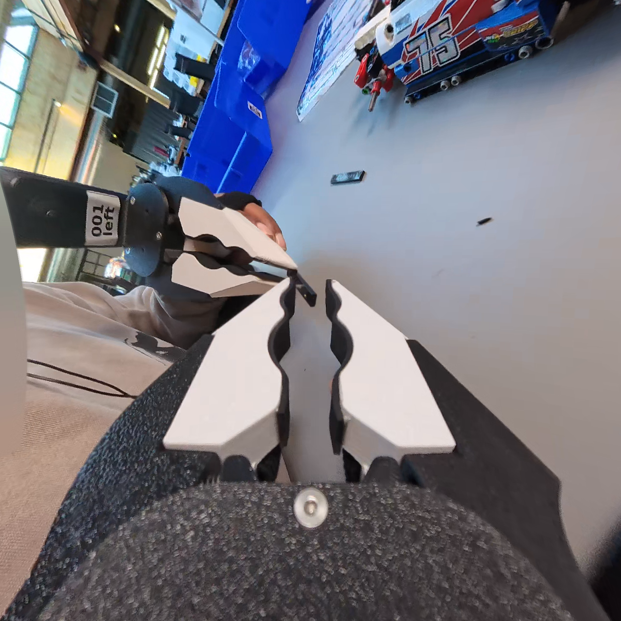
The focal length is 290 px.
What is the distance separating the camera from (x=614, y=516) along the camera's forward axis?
8.5cm

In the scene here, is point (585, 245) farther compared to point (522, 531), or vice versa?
point (585, 245)

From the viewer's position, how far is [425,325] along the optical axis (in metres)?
0.155

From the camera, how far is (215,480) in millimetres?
62

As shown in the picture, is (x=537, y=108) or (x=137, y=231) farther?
(x=137, y=231)

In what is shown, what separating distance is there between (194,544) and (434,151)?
0.718 ft

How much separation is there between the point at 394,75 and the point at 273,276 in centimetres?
19.8

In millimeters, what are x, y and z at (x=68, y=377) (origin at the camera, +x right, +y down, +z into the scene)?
(-196, 55, 233)

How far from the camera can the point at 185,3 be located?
7.017 feet

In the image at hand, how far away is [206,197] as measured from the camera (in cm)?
19.8

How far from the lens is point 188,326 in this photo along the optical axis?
347mm

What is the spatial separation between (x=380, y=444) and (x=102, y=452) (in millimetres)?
61

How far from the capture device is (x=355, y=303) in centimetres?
11.3

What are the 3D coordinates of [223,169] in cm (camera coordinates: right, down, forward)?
(-21.8, -35.4, 71.1)

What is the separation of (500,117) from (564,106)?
0.029m

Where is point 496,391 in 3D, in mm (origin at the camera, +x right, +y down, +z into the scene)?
(78, 34, 119)

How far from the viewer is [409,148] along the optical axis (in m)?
0.202

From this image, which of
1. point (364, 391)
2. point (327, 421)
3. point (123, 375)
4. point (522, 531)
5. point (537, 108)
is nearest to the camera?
point (522, 531)

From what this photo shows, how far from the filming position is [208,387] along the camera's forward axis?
77 millimetres

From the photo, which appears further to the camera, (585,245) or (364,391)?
(585,245)

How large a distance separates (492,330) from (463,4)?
0.167 meters

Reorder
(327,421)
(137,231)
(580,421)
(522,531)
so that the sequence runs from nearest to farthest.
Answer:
1. (522,531)
2. (580,421)
3. (327,421)
4. (137,231)

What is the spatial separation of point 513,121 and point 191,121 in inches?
243.37
